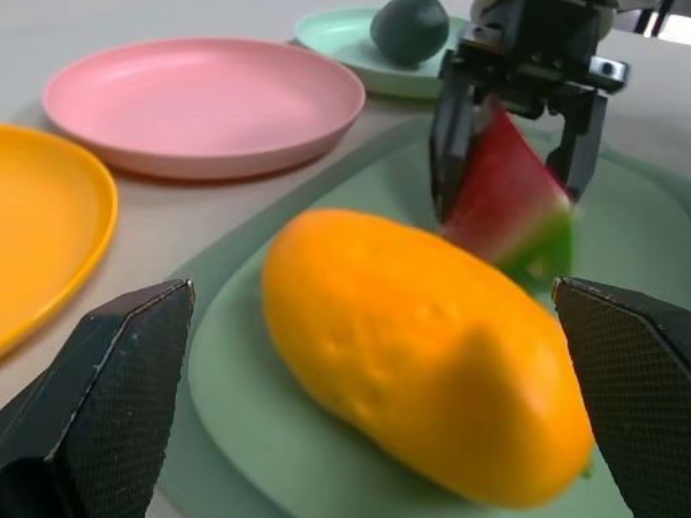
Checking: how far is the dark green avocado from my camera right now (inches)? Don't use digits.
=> Fifteen inches
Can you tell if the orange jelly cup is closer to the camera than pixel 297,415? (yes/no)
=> No orange jelly cup in view
